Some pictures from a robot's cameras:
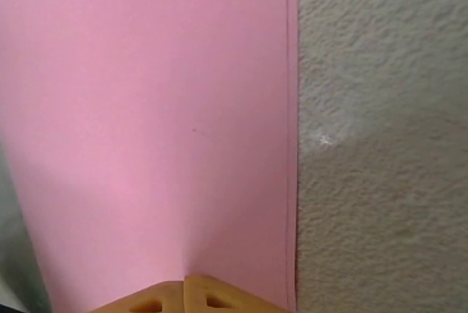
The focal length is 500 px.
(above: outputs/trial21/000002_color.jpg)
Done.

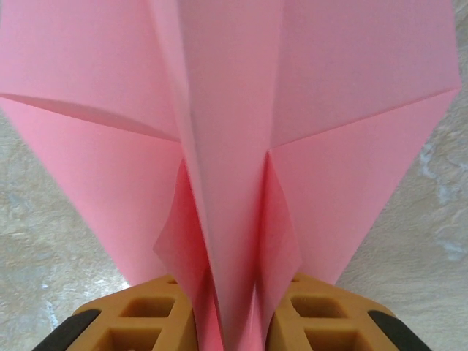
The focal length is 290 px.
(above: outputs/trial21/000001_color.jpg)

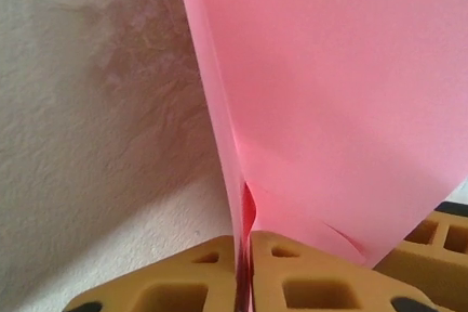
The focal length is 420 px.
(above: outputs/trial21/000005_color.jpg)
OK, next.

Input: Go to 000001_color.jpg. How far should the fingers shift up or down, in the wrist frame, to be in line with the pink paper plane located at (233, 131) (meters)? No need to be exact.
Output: Up: 0.05 meters
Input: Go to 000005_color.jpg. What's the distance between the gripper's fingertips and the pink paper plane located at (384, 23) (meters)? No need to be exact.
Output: About 0.06 meters
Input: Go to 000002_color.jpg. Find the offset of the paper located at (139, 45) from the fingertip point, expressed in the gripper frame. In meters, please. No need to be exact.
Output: Left: 0.01 meters, up: 0.05 meters, forward: 0.00 meters
